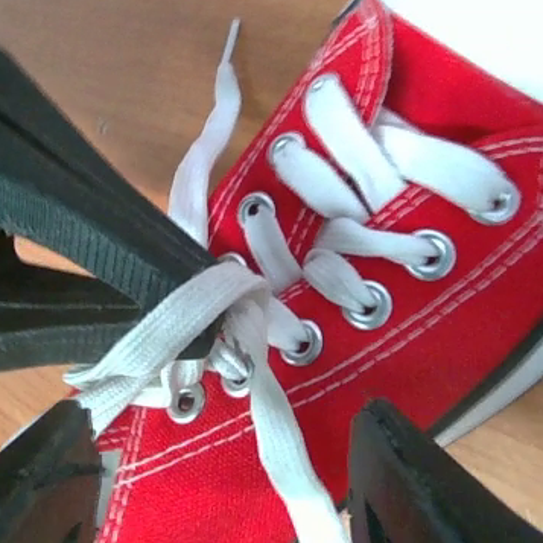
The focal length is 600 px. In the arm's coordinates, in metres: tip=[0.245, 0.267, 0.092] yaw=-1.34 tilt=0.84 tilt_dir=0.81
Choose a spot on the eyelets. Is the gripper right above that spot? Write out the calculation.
Eyelets: at (368, 306)
Where the gripper would land: (294, 417)
Error right in the image ≈ 0.014 m
Error up in the image ≈ 0.023 m
Image right, in the arm's axes = (cos(yaw), sin(yaw)) = (cos(-1.34), sin(-1.34)) = (0.229, -0.973)
Image up, in the arm's axes = (-sin(yaw), cos(yaw)) = (0.973, 0.229)
Move = error right × image right + error up × image up = 0.014 × (0.229, -0.973) + 0.023 × (0.973, 0.229) = (0.026, -0.008) m
Target = tip + move = (0.245, 0.267) + (0.026, -0.008) = (0.271, 0.259) m
Distance to move = √(0.026² + (-0.008)²) = 0.027 m
Lined up (within 0.02 m)? 0.027 ≥ 0.02, so no
